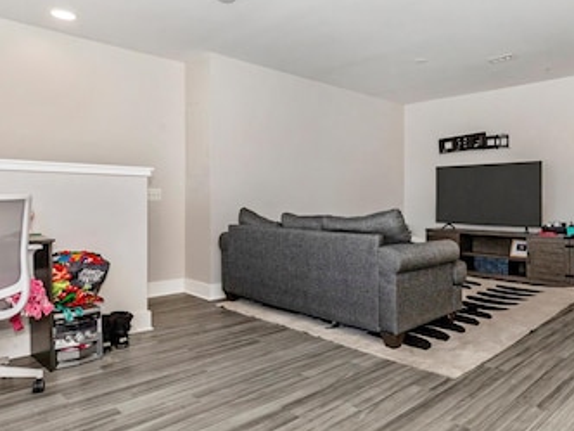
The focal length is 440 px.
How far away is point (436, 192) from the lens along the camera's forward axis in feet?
21.5

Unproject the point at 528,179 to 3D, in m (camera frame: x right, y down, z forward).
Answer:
(3.12, -0.48, 5.43)

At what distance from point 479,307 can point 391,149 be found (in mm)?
3370

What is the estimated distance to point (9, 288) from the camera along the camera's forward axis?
236cm

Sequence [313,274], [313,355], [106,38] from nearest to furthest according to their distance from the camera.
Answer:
[313,355], [313,274], [106,38]

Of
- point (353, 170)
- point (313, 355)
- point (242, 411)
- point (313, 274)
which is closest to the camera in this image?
point (242, 411)

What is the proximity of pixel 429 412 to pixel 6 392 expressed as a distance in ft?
7.43

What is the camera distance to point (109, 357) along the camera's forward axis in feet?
10.2

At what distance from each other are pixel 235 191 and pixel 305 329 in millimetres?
1848

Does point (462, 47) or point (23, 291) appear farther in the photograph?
point (462, 47)

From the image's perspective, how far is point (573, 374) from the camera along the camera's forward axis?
8.59 feet

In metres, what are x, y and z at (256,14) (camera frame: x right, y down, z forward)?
(-0.24, -1.66, 3.54)

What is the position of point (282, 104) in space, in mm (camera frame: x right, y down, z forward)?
(-31, -1354, 5253)

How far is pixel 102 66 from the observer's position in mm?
4441

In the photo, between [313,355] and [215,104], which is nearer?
[313,355]

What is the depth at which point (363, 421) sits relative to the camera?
7.09 feet

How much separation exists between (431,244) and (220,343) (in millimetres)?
1733

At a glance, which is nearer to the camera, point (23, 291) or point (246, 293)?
point (23, 291)

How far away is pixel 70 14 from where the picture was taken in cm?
370

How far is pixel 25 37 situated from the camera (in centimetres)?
398

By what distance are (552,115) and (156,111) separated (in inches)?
190

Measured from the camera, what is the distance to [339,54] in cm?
453

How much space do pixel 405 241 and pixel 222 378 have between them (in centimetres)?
161
